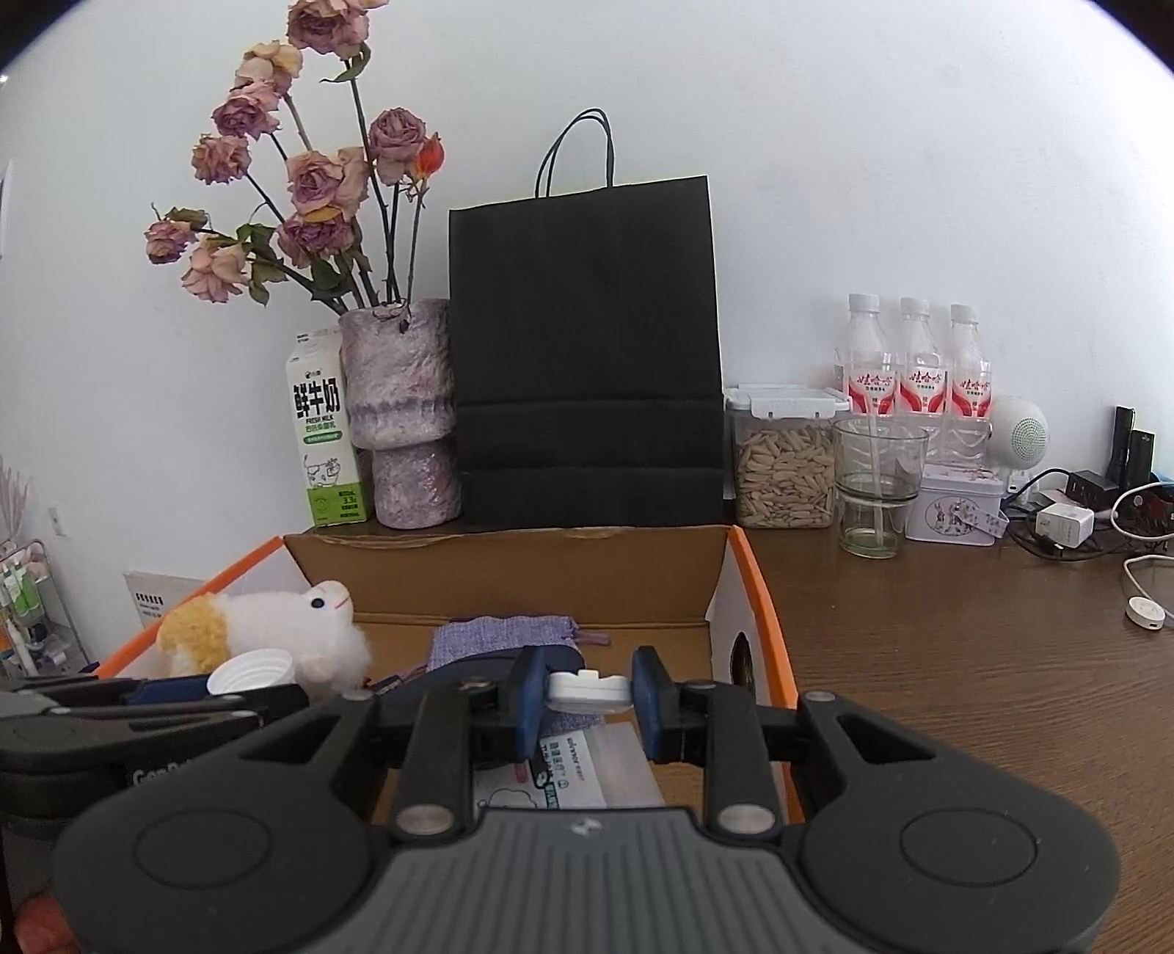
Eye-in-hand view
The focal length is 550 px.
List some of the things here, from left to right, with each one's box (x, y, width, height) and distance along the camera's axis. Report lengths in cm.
1. cardboard box: [99, 526, 699, 285]; 34.2 cm
2. plush toy: [157, 581, 214, 115]; 22.8 cm
3. milk carton: [287, 326, 86, 200]; 58.9 cm
4. flower vase: [340, 299, 115, 152]; 50.0 cm
5. flower vase: [373, 440, 89, 90]; 56.3 cm
6. gray fabric pouch: [427, 616, 183, 120]; 32.2 cm
7. black paper bag: [450, 111, 273, 415]; 46.8 cm
8. clear plastic food container: [726, 385, 124, 143]; 46.4 cm
9. plastic water bottle: [845, 294, 52, 122]; 47.2 cm
10. plastic water bottle: [897, 298, 50, 117]; 46.9 cm
11. plastic water bottle: [949, 304, 42, 115]; 45.4 cm

